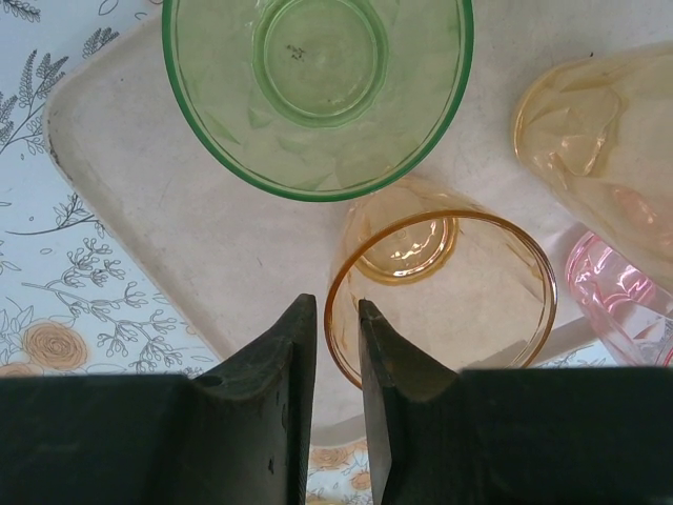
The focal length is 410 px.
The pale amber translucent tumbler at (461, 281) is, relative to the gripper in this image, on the right.
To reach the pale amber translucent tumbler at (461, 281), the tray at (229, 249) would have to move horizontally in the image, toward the right.
